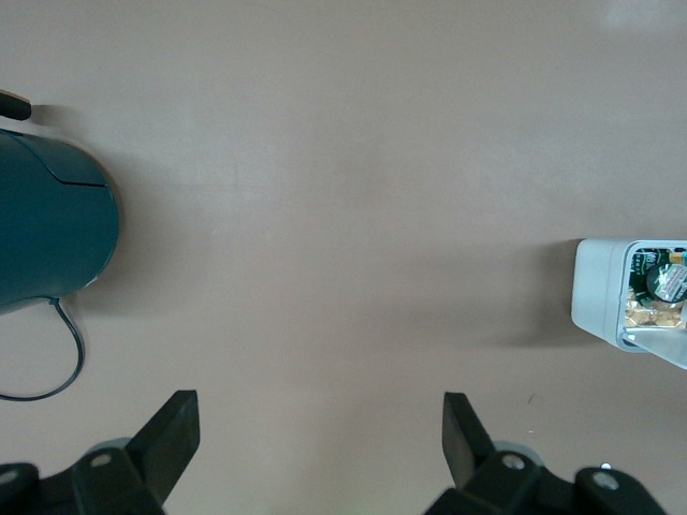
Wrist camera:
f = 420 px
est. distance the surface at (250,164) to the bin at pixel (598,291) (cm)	53.2
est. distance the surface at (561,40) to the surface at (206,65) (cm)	52.1
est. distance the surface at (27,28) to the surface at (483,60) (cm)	64.7
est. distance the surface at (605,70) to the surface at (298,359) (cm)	64.2
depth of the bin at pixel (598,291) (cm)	58.4
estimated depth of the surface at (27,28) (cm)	57.7
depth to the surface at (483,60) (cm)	60.8
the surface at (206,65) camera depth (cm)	59.4
